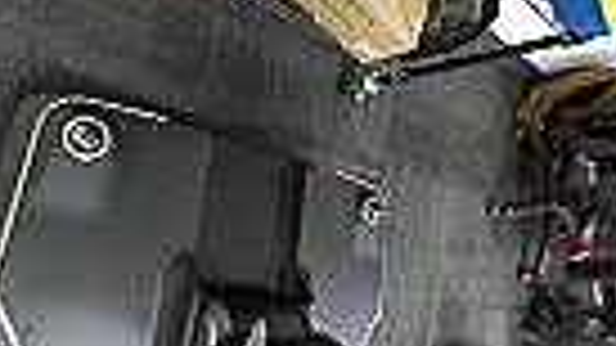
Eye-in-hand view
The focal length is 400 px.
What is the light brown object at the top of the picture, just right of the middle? A cardboard box
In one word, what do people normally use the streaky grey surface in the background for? Walking
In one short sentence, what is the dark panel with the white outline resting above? The dark panel is above the grey floor.
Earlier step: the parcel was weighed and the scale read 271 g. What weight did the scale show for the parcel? 271 g
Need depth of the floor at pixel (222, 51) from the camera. Roughly 0.93 metres
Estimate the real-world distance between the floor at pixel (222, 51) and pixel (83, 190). Roughly 0.53 metres
